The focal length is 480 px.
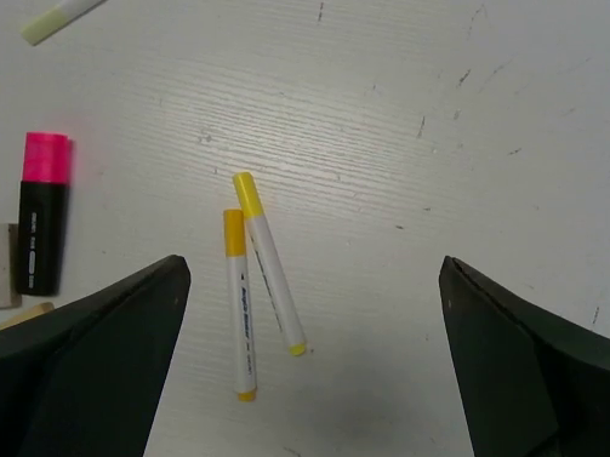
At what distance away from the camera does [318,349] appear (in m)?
0.311

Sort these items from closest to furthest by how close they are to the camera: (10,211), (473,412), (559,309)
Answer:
(473,412), (559,309), (10,211)

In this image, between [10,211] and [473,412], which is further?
[10,211]

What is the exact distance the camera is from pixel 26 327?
94 millimetres

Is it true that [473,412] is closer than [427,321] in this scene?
Yes

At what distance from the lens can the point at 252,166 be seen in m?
0.318

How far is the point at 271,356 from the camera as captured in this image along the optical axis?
12.31 inches

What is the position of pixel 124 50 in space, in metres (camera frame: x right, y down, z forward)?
(-0.123, -0.121, 0.326)

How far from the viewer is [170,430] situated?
0.316 m

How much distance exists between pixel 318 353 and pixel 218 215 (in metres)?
0.112

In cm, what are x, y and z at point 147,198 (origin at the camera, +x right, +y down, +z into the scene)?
(-10.4, -2.0, 32.2)

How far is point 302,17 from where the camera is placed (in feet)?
1.048

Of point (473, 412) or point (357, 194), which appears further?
point (357, 194)

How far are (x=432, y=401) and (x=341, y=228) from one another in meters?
0.127

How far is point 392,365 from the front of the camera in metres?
0.308

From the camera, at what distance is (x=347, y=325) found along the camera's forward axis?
1.019 feet

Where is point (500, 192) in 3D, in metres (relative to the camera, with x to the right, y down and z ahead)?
(0.130, -0.024, 0.307)

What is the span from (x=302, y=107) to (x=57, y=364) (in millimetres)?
259

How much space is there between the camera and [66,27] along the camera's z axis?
329mm

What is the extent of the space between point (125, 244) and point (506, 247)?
0.826 feet

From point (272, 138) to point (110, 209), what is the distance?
0.384ft

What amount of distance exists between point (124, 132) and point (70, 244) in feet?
0.270

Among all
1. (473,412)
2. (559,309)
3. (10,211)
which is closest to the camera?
(473,412)
